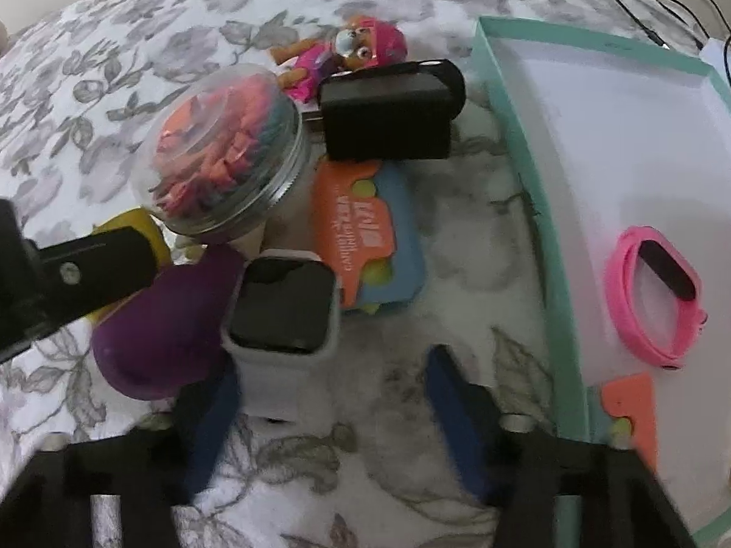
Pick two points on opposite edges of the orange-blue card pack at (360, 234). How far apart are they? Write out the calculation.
Physical span ≈ 4.0 cm
Opposite edges: (315, 243), (415, 224)
Span in the image = √((415 - 315)² + (243 - 224)²) = 102 px
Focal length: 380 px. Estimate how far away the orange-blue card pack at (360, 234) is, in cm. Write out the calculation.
Distance from the camera = focal length × physical span / span in the image = 380 × 4.0 / 102 = 14.9 cm
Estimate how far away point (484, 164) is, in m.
0.170
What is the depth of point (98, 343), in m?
0.108
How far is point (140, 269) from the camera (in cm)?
9.6
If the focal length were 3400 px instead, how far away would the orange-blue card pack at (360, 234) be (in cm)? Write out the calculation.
Distance from the camera = focal length × physical span / span in the image = 3400 × 4.0 / 102 = 133.3 cm
